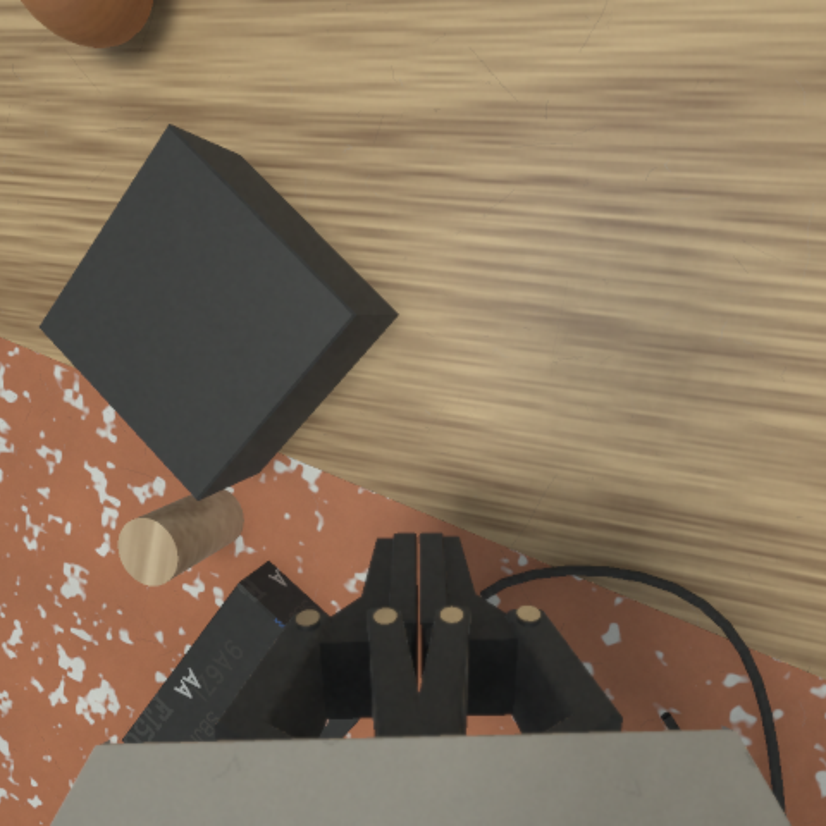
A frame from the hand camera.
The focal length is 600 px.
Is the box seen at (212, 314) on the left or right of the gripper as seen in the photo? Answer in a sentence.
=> With the gripper as reference, the box seen at (212, 314) sits to the left.
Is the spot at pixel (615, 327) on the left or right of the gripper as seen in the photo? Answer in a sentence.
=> With the gripper as reference, the spot at pixel (615, 327) sits to the right.
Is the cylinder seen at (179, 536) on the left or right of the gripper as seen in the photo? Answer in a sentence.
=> With the gripper as reference, the cylinder seen at (179, 536) sits to the left.
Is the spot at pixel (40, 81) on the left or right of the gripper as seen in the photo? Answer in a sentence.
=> With the gripper as reference, the spot at pixel (40, 81) sits to the left.
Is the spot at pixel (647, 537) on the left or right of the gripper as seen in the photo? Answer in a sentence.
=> With the gripper as reference, the spot at pixel (647, 537) sits to the right.
